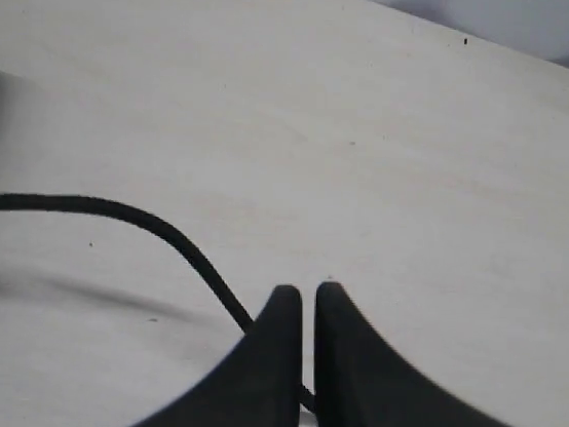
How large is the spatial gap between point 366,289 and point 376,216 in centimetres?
5.5

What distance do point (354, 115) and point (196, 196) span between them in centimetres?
14.3

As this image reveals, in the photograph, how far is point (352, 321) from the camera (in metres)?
0.095

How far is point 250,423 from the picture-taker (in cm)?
6.2

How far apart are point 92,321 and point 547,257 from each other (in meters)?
0.303

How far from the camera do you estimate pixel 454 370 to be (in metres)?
0.296

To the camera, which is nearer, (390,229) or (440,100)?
(390,229)

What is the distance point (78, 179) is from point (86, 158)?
15mm

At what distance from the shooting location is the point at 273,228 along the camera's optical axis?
31.1 centimetres

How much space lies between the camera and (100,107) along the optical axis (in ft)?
1.057

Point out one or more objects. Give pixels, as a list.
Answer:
- cord (117, 207)

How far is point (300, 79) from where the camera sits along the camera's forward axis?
384mm

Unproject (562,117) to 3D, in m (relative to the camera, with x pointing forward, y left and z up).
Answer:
(0.454, -0.249, 0.086)

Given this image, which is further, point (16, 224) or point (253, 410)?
point (16, 224)

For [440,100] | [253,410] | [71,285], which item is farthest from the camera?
[440,100]

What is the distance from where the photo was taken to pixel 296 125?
360mm

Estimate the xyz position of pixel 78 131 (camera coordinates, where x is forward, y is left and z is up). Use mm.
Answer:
(309, 125, 50)

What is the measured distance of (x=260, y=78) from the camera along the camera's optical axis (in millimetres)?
373
